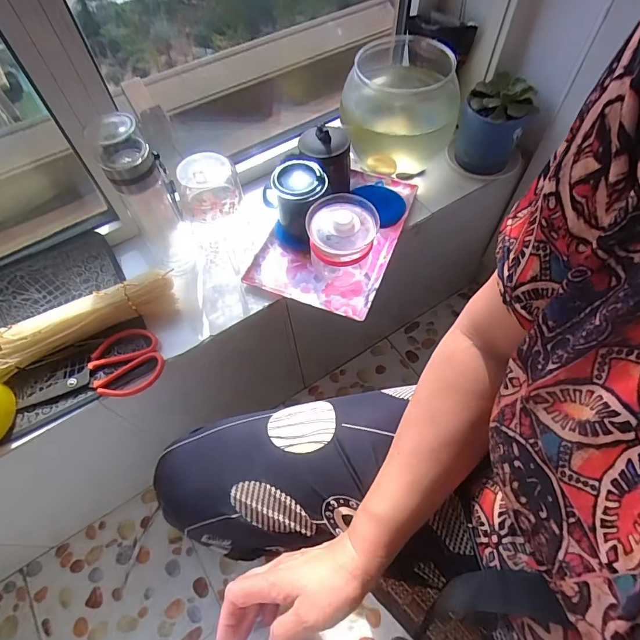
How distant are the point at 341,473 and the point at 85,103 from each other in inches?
20.90

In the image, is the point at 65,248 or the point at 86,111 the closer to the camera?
the point at 86,111

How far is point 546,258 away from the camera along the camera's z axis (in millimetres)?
243

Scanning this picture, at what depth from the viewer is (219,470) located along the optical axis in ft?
1.308

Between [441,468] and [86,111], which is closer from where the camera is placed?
[441,468]

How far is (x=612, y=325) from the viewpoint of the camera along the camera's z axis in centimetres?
19.1

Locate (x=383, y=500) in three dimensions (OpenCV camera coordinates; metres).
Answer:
(0.053, 0.151, 0.343)

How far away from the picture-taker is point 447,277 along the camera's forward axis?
0.996m

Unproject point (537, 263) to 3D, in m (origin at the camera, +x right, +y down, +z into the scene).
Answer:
(0.132, -0.034, 0.248)

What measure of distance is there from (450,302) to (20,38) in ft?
3.104

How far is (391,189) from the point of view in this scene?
2.417 feet

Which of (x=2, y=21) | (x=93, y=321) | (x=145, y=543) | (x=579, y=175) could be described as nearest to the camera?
(x=579, y=175)

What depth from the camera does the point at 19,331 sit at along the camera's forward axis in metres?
0.547

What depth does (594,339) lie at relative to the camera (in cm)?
19.9

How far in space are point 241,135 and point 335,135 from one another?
27.0cm

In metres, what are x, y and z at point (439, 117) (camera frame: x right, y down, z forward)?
(0.210, -0.356, 0.720)

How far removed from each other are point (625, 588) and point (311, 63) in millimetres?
1004

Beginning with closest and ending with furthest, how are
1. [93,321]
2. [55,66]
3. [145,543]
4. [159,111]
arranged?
[55,66] < [93,321] < [159,111] < [145,543]

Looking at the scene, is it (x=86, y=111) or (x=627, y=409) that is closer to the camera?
(x=627, y=409)

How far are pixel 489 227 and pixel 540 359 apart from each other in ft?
2.487

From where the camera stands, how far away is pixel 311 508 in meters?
0.390

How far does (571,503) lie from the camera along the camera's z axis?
0.695 feet

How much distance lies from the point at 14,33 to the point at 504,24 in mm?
704
